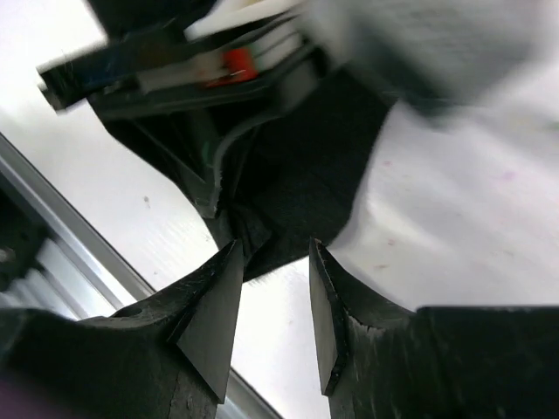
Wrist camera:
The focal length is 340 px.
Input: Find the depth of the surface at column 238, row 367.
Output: 0.215 metres
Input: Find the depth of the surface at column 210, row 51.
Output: 0.087 metres
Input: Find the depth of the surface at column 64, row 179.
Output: 0.266 metres
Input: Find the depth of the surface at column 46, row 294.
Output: 0.268 metres
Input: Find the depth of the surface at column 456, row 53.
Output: 0.065 metres
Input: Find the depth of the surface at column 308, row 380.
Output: 0.199 metres
